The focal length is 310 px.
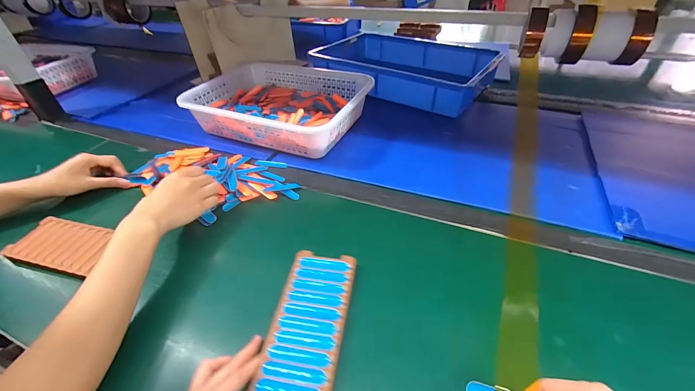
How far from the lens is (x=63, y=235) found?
17.30 inches

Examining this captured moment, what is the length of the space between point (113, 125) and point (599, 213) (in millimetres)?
960

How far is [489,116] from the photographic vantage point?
0.744 meters

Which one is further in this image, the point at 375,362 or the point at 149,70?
the point at 149,70

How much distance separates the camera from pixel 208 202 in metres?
0.453

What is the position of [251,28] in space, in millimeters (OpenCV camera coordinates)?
(-252, -438, 812)

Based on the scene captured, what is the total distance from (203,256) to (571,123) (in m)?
0.744

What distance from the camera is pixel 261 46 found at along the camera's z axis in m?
0.852

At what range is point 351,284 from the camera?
36.8 centimetres

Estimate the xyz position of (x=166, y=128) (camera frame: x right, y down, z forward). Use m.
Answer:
(-0.420, -0.157, 0.717)

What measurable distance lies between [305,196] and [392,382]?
0.971ft

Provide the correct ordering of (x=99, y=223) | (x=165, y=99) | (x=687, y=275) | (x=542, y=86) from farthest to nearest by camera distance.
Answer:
1. (x=542, y=86)
2. (x=165, y=99)
3. (x=99, y=223)
4. (x=687, y=275)

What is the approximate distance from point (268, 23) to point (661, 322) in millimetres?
965

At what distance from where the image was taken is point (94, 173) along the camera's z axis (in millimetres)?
556

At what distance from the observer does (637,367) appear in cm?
30.1

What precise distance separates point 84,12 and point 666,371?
182.4 centimetres

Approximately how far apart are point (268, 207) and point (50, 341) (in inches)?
11.04

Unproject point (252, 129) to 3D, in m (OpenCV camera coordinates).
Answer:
(-0.183, -0.127, 0.593)

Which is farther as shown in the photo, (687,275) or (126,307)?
(687,275)

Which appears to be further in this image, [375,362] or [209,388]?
[375,362]

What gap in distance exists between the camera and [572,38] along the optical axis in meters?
0.564

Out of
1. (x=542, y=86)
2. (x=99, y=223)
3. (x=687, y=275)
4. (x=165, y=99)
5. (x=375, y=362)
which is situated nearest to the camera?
(x=375, y=362)

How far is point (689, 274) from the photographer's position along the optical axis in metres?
0.369
